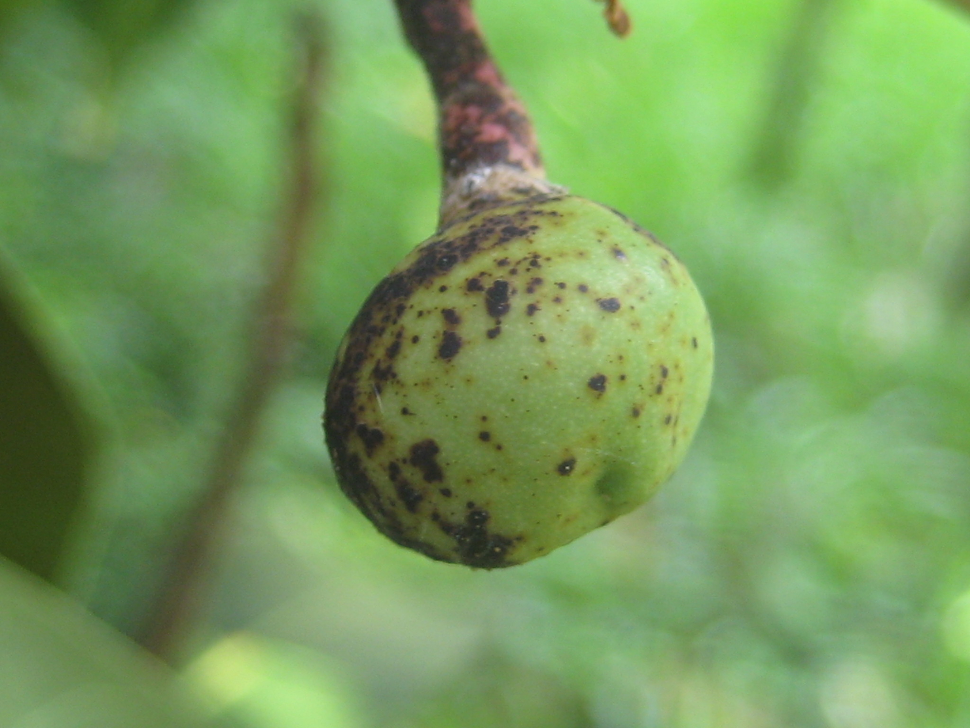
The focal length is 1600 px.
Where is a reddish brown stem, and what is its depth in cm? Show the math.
Position in the image: (256, 374)
Endpoints: (169, 655), (319, 19)
Apparent span = √((319 − 169)² + (655 − 19)²) = 653 px
Real span ≈ 7.4 cm
Depth = focal length × real span / apparent span = 1600 × 7.4 / 653 = 18.1 cm
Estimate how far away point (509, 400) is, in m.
0.103
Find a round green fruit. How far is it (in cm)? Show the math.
Position in the image: (519, 381)
Endpoints: (353, 501), (682, 265)
Apparent span = √((682 − 353)² + (501 − 265)²) = 405 px
Real span ≈ 2.7 cm
Depth = focal length × real span / apparent span = 1600 × 2.7 / 405 = 10.7 cm
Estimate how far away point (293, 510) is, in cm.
24.9
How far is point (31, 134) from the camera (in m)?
0.248
